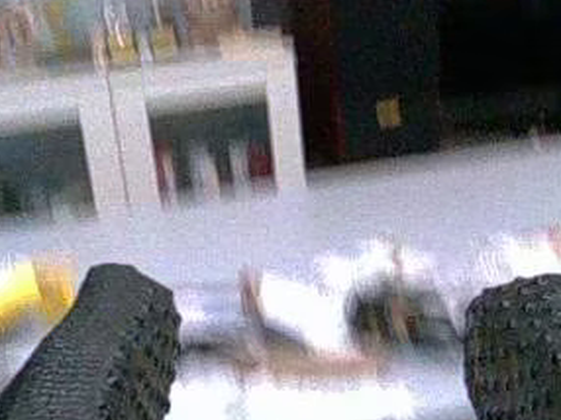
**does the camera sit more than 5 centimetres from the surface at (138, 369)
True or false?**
True.

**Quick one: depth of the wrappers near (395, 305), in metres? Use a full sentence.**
Looking through the camera, the wrappers near (395, 305) is about 0.590 metres away.

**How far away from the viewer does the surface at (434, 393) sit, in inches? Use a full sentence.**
The surface at (434, 393) is at a depth of 20.5 inches.

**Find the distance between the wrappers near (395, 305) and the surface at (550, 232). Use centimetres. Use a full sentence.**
The surface at (550, 232) lies at a distance from the wrappers near (395, 305) of about 28.7 centimetres.

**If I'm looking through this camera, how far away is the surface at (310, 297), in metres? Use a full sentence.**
The surface at (310, 297) appears at a camera distance of 0.668 metres.

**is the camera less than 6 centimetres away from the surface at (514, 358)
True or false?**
False.

